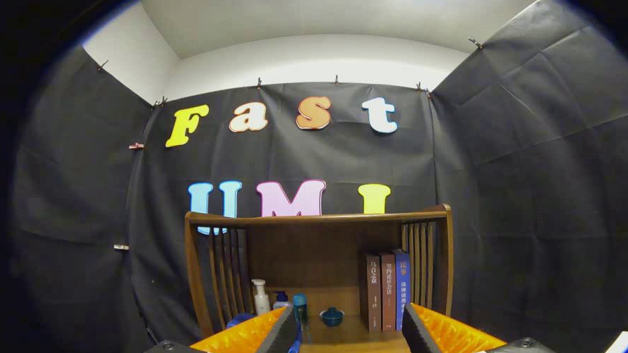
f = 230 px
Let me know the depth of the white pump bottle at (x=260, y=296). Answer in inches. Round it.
Approx. 23in.
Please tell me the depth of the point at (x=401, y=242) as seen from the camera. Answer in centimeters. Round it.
Approx. 71cm.
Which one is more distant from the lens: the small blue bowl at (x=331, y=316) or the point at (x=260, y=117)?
The point at (x=260, y=117).
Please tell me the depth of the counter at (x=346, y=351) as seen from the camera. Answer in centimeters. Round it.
Approx. 40cm.
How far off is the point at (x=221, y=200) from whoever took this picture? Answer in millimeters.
Approx. 1133mm.
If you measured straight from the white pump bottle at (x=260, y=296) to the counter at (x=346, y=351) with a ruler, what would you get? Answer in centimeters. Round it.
Approx. 31cm.
